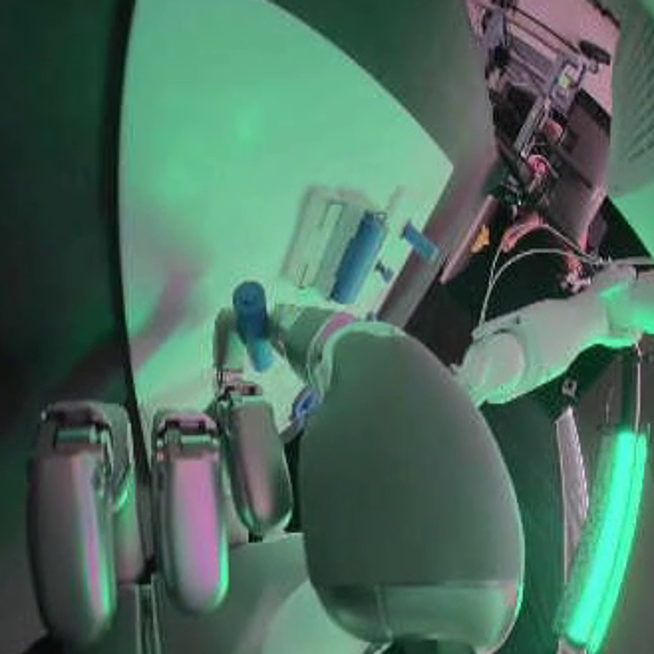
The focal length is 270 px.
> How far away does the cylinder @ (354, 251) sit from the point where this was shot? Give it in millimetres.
196 mm.
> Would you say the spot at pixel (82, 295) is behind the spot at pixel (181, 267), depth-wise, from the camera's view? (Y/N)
N.
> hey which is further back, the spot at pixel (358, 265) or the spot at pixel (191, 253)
The spot at pixel (358, 265).
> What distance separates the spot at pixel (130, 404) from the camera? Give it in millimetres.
127 mm.
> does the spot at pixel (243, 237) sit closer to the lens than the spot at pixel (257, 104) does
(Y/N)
N.
